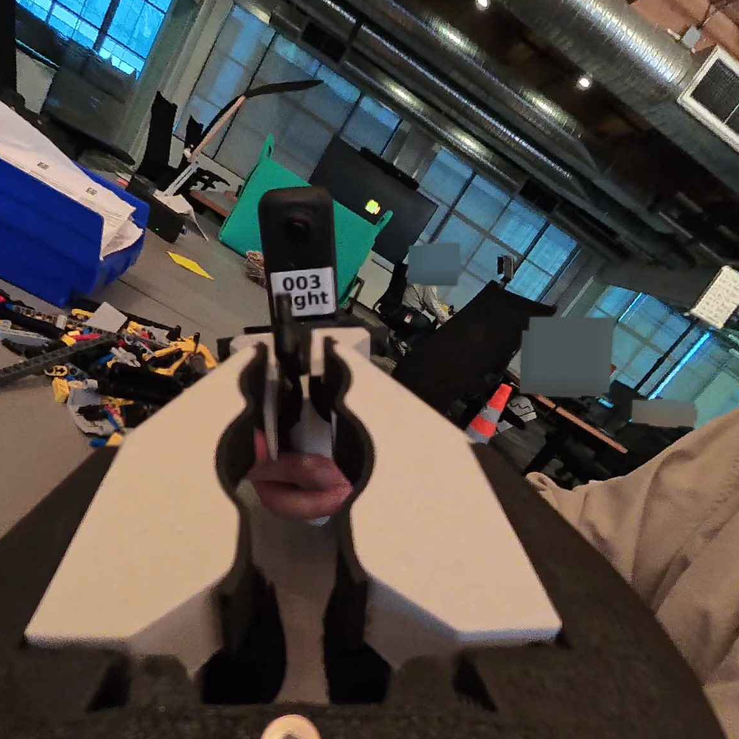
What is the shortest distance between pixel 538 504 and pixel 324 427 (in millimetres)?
179

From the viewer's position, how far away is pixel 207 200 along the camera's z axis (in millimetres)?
2674

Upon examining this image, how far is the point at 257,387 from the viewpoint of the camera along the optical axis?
0.119 m

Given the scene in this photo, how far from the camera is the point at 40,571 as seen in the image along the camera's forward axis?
2.51 inches

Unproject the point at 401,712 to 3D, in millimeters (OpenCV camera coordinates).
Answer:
(2, 36, 52)

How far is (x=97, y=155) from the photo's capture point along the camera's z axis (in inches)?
58.71

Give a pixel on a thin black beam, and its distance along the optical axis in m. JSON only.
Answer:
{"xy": [286, 334], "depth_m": 0.163}

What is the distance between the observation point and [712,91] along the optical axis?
3.549 meters

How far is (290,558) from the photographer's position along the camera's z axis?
0.340 metres

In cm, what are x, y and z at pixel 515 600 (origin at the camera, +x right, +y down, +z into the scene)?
(1.8, 3.1, 7.0)

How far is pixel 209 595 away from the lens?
2.52 inches

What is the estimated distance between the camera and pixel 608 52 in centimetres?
356.1
